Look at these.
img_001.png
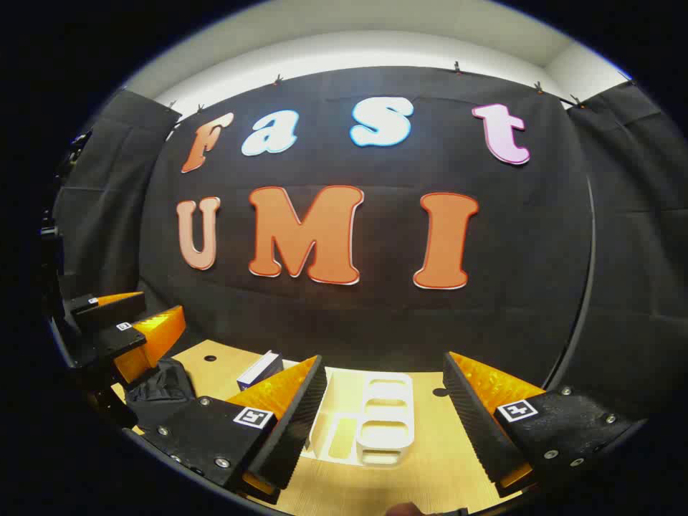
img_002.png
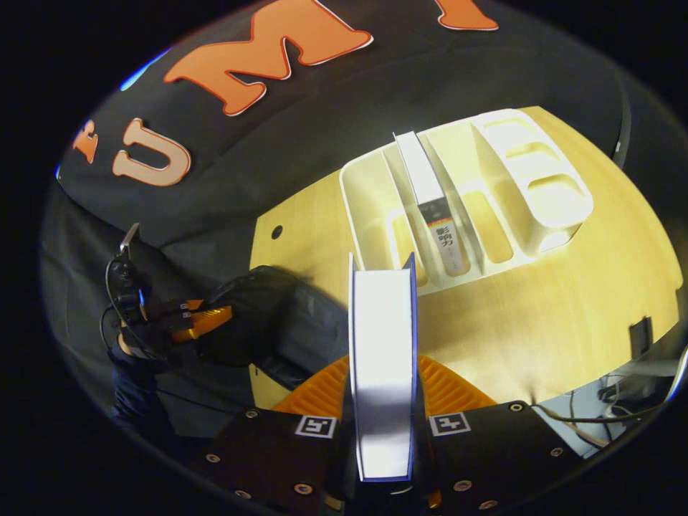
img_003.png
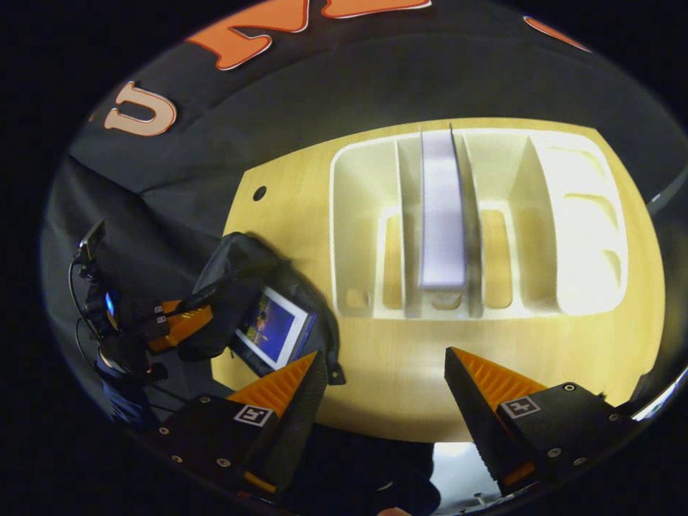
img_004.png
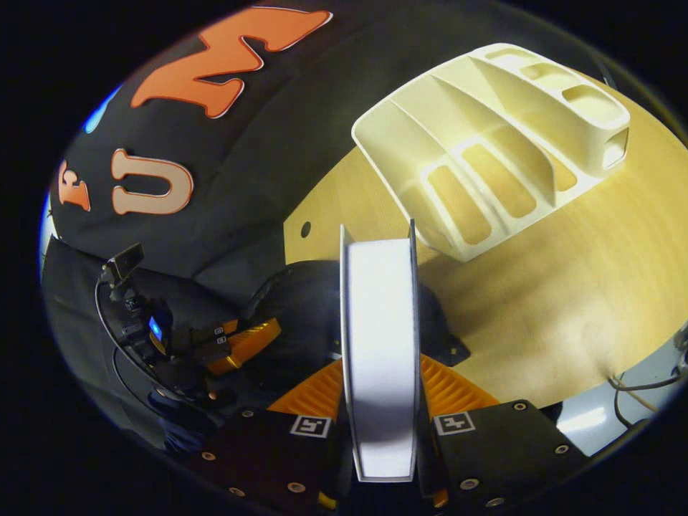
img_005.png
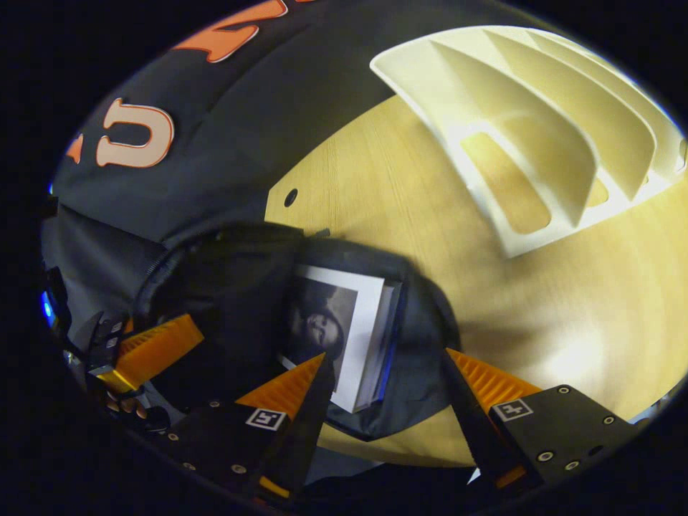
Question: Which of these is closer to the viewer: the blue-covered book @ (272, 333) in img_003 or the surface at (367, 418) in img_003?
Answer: surface at (367, 418) in img_003

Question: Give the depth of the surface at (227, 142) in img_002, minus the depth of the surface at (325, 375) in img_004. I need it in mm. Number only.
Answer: 362

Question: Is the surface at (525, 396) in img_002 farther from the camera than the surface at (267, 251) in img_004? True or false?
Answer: false

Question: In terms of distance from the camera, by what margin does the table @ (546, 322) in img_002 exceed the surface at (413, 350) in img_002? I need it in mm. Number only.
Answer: 141

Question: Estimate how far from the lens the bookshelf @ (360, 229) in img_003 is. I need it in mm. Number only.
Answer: 338

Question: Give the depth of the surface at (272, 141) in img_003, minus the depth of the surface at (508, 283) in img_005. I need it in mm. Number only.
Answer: 383

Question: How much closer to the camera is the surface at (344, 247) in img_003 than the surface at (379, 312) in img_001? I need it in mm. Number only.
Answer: 363

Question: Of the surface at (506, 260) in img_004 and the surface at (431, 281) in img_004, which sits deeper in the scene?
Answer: surface at (431, 281) in img_004

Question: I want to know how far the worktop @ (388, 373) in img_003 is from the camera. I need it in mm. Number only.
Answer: 332

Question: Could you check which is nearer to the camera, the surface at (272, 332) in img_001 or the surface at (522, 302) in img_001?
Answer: surface at (522, 302) in img_001

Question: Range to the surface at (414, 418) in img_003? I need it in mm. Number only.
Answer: 284

